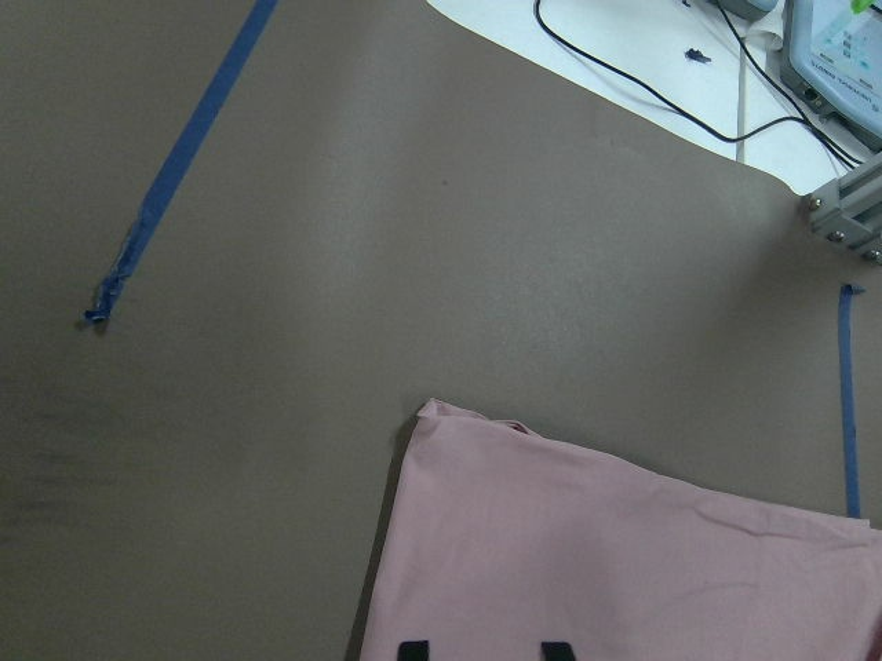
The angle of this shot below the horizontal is 60°.
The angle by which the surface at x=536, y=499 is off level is 1°.
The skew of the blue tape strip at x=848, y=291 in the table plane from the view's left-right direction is 74°.
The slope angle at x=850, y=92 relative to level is 1°.
